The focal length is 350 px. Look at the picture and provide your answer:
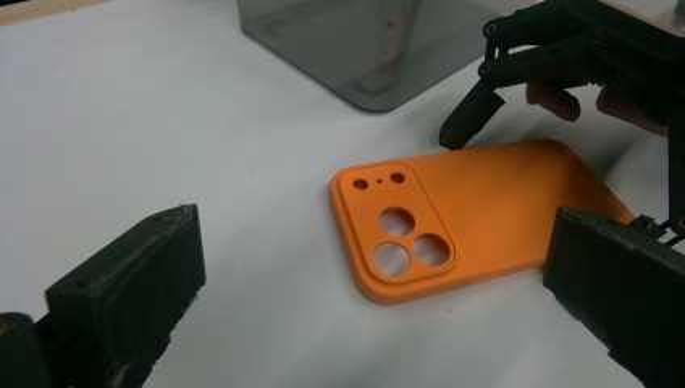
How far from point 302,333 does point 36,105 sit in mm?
226

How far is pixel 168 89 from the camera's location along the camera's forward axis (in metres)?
0.24

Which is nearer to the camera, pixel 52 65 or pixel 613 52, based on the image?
pixel 613 52

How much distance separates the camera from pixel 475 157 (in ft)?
0.67

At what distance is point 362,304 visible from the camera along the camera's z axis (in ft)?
0.52

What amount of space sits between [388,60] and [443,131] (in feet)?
0.18

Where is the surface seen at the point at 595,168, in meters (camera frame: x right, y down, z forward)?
(0.163, -0.016, 0.224)

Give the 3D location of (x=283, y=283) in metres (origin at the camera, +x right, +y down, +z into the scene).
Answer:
(-0.027, 0.041, 0.161)

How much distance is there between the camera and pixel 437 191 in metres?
0.18

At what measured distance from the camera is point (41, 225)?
171mm

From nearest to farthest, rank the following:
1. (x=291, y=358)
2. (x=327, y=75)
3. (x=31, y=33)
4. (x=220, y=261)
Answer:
(x=291, y=358), (x=220, y=261), (x=327, y=75), (x=31, y=33)

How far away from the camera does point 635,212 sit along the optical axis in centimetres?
20.3

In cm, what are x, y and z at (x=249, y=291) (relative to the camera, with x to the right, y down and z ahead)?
(-4.2, 4.4, 15.7)

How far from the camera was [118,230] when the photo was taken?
0.17 meters

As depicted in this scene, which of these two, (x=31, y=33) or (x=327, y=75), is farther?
(x=31, y=33)

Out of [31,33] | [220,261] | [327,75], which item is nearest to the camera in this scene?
[220,261]

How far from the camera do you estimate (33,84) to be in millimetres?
235

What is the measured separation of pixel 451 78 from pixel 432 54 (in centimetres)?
5.0

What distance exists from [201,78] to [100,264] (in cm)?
21.9

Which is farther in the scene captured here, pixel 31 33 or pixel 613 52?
pixel 31 33

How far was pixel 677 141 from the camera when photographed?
0.451 feet

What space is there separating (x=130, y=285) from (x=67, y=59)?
27.7 centimetres

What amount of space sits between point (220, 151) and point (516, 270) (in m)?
0.17
